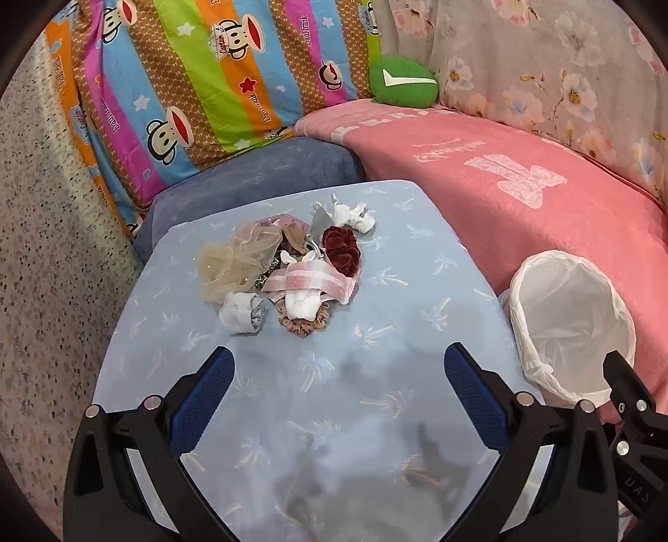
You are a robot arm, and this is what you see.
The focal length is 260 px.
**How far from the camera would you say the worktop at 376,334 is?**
303 mm

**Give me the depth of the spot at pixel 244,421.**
240 mm

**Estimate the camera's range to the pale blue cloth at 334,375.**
272 mm

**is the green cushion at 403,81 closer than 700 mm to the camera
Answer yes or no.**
No

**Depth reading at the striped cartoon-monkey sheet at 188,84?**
606 mm

